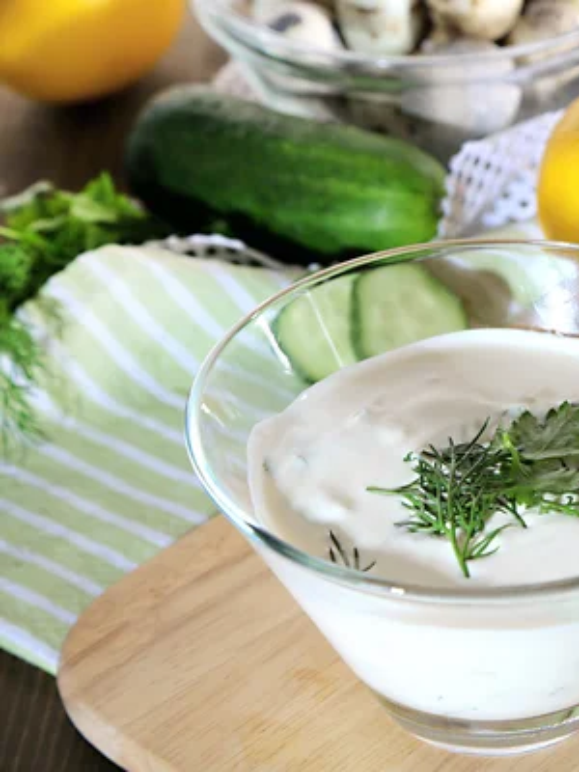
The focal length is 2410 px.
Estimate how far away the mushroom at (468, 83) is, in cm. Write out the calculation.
Endpoints: (400, 98), (522, 98)
Real size ≈ 3.8 cm
Apparent size = 522 − 400 = 122 px
Distance from the camera = focal length × real size ÷ apparent size = 2410 × 3.8 ÷ 122 = 75.1 cm
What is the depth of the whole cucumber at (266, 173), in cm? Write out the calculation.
Endpoints: (126, 139), (437, 227)
Real size ≈ 10.1 cm
Apparent size = √((437 − 126)² + (227 − 139)²) = 323 px
Distance from the camera = focal length × real size ÷ apparent size = 2410 × 10.1 ÷ 323 = 75.4 cm
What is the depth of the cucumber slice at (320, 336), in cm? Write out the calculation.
Endpoints: (314, 287), (314, 382)
Real size ≈ 2.4 cm
Apparent size = 382 − 287 = 95 px
Distance from the camera = focal length × real size ÷ apparent size = 2410 × 2.4 ÷ 95 = 60.9 cm
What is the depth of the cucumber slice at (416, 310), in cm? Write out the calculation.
Endpoints: (352, 331), (459, 299)
Real size ≈ 2.8 cm
Apparent size = √((459 − 352)² + (331 − 299)²) = 112 px
Distance from the camera = focal length × real size ÷ apparent size = 2410 × 2.8 ÷ 112 = 60.2 cm
